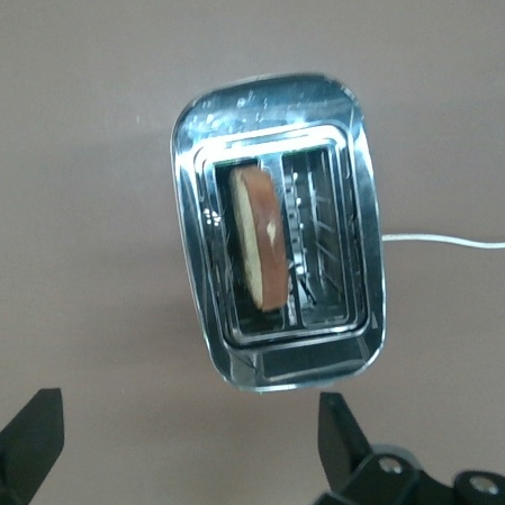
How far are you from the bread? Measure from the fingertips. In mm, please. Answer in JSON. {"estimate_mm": 150}
